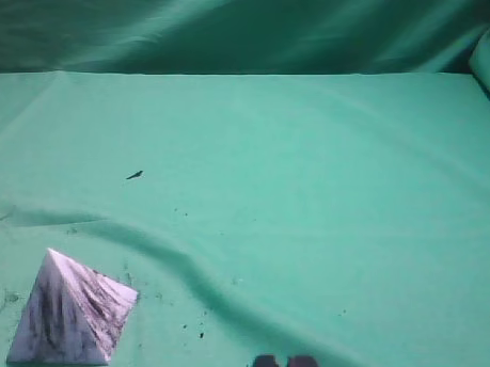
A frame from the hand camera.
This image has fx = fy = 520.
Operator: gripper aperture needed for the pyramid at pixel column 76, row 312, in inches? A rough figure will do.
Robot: 2 in
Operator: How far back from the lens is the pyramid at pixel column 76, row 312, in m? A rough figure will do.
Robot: 0.30 m
